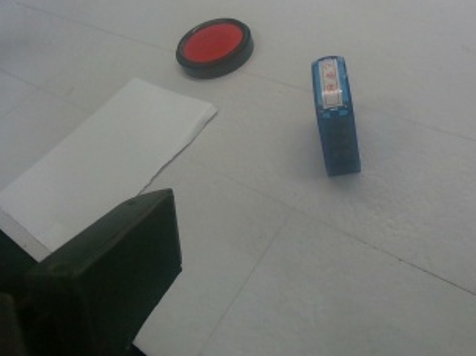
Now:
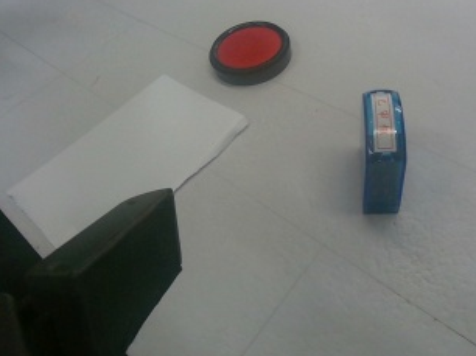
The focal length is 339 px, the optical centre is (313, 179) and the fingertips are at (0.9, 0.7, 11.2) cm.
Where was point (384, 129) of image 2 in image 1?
[331, 88]
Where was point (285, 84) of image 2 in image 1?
[249, 72]
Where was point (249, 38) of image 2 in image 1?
[212, 34]
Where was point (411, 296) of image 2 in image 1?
[376, 242]
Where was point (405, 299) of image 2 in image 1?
[371, 246]
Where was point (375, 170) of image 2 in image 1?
[329, 129]
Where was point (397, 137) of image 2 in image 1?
[343, 93]
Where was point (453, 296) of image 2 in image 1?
[415, 237]
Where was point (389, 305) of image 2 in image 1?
[357, 253]
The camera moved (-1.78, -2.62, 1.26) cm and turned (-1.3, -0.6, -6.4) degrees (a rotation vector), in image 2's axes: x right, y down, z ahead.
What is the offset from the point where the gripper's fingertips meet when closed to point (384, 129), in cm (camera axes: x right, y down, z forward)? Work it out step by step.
Same point in image 1: (331, 88)
Lens distortion: small
Corrected for the turn = (331, 88) rotated by (1.3, 0.6, 6.4) degrees = (345, 82)
Disparity in y = 82 - 129 = -47 px
Pixels from centre = 82 - 179 = -97 px
Depth = (focal length × move down - pixels from centre × move ahead) / disparity = (339 × (-2.62) - (-97) × 1.26) / (-47) = (-888.18 - (-122.22)) / (-47) = -765.96 / (-47) = 16.3 cm
Right of the camera = (x - centre x) × depth / focal length = (384 - 313) × 16.3 / 339 = 3.4 cm
Down from the camera = (y - centre y) × depth / focal length = (129 - 179) × 16.3 / 339 = -2.4 cm
Offset = (right, down, depth) - fingertips = (3.4, -2.4, 16.3) - (0.9, 0.7, 11.2) = (2.5, -3.1, 5.1) cm
If I closed now, would that point be between the fingertips? no
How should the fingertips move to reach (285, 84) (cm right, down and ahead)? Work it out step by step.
Same point in image 1: (249, 72)
Lens distortion: small
Corrected for the turn = (249, 72) rotated by (1.3, 0.6, 6.4) degrees = (265, 57)
Disparity in y = 57 - 84 = -27 px
Pixels from centre = 57 - 179 = -122 px
Depth = (focal length × move down - pixels from centre × move ahead) / disparity = (339 × (-2.62) - (-122) × 1.26) / (-27) = (-888.18 - (-153.72)) / (-27) = -734.46 / (-27) = 27.2 cm
Right of the camera = (x - centre x) × depth / focal length = (285 - 313) × 27.2 / 339 = -2.2 cm
Down from the camera = (y - centre y) × depth / focal length = (84 - 179) × 27.2 / 339 = -7.6 cm
Offset = (right, down, depth) - fingertips = (-2.2, -7.6, 27.2) - (0.9, 0.7, 11.2) = (-3.1, -8.3, 16.0) cm
If I closed now, would that point be between the fingertips? no
